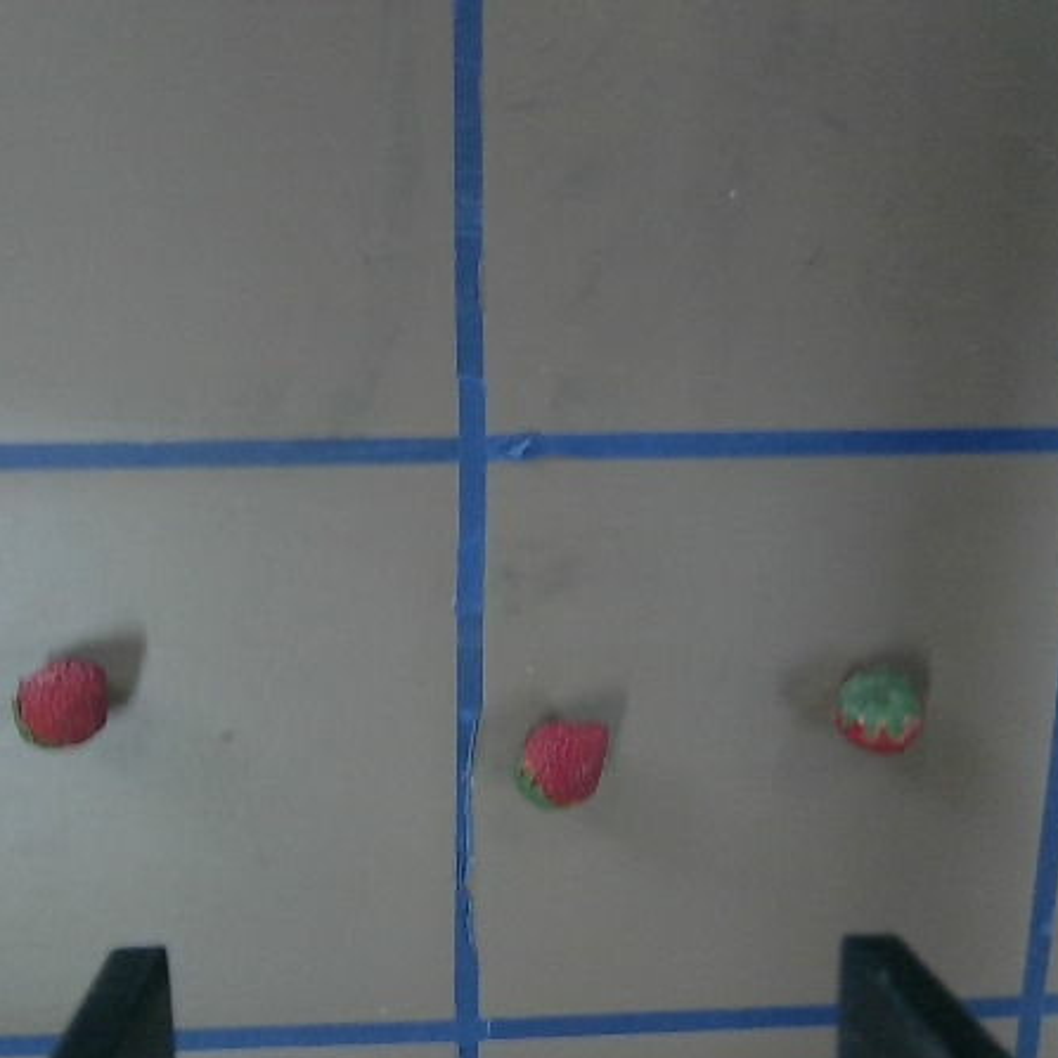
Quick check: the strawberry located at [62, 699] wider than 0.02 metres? yes
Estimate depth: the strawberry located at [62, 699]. 0.384 metres, roughly.
